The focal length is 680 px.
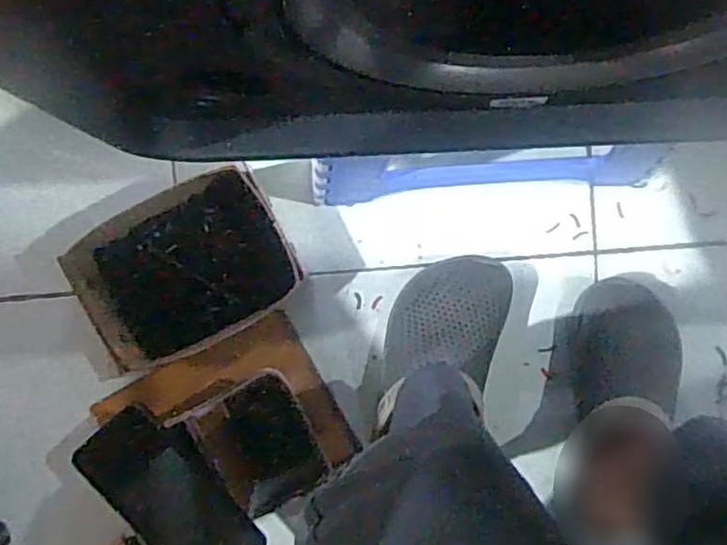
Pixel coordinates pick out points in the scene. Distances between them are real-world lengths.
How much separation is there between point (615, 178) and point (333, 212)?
0.276 m

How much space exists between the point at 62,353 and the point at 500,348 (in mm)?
447

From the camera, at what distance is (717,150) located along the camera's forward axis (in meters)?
0.643

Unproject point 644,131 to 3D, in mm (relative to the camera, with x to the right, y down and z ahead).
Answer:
(137, -69, 329)

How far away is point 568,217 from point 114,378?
47.6cm

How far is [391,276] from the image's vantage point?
2.189 feet

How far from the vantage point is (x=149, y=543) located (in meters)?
0.603

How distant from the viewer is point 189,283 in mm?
655

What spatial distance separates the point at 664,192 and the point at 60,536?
663 millimetres

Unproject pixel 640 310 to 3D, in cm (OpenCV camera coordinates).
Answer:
(26.4, 3.6, 63.5)

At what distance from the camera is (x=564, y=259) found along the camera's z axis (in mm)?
658

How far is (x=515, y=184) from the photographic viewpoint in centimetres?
66.7

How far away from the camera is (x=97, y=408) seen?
26.32 inches

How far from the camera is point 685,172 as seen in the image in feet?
2.129

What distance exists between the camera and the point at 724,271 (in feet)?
2.148

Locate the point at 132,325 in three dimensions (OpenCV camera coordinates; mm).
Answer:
(-210, 49, 634)

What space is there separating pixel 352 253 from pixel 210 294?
0.461ft

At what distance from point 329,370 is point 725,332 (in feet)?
1.291
